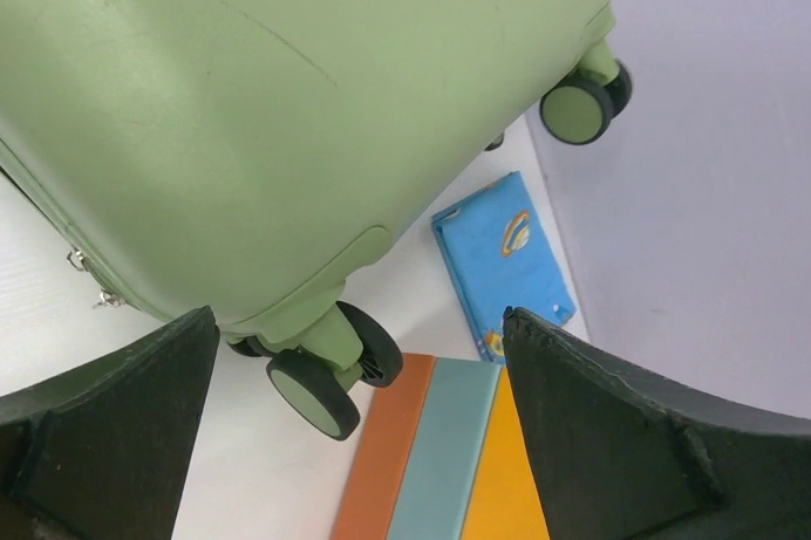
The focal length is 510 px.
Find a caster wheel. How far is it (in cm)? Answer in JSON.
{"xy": [305, 382], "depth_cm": 23.4}
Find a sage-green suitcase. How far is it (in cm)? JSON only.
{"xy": [229, 123], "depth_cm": 20.1}
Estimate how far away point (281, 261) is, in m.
0.216
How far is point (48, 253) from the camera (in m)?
0.352
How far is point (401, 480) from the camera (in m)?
0.394
